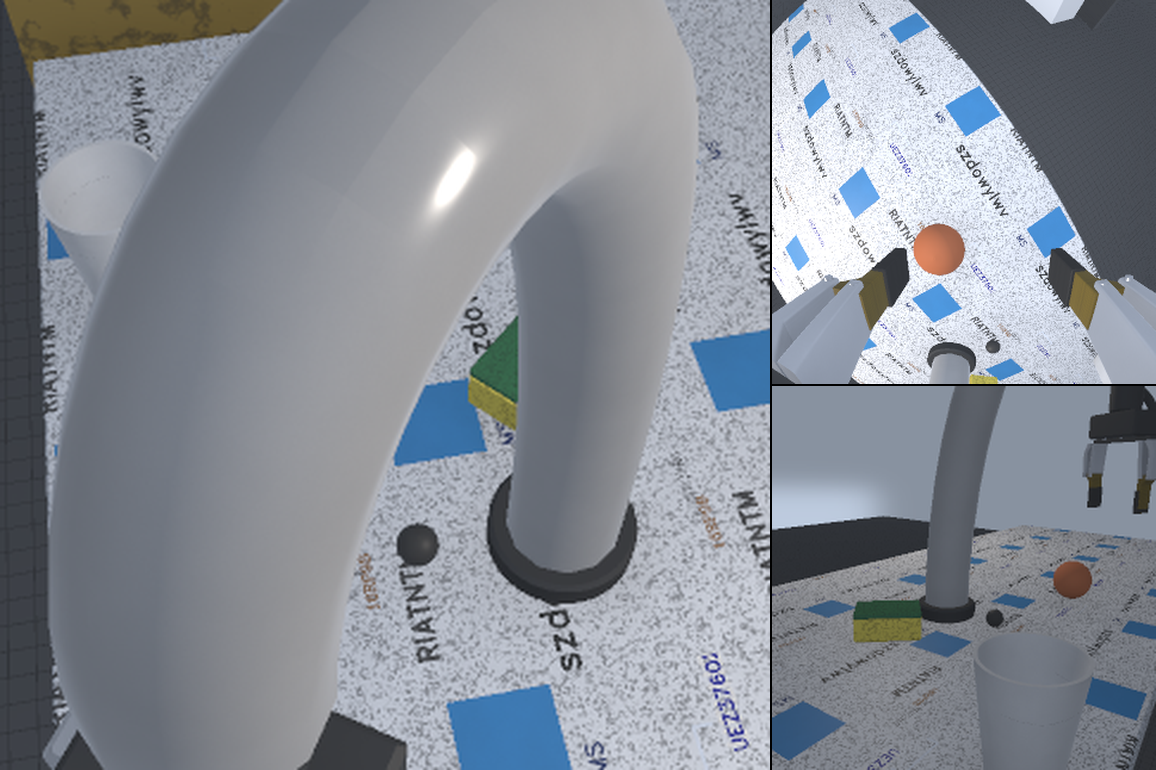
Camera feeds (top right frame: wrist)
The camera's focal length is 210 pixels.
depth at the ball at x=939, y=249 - 22.4 centimeters
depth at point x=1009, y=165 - 27.9 centimeters
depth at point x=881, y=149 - 28.9 centimeters
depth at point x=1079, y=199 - 90.1 centimeters
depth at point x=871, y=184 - 29.2 centimeters
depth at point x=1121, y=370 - 3.3 centimeters
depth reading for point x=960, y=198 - 28.5 centimeters
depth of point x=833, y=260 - 30.3 centimeters
